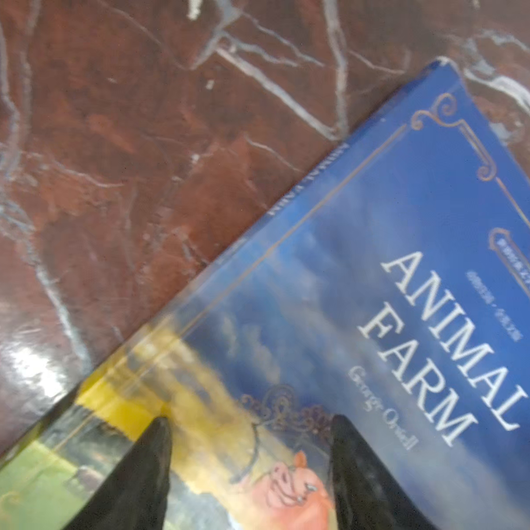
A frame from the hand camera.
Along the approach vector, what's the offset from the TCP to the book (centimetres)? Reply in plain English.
2.3 cm from the fingertips.

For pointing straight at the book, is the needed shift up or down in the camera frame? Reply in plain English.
Should be up.

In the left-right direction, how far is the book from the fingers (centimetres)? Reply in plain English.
From here, 5.5 cm right.

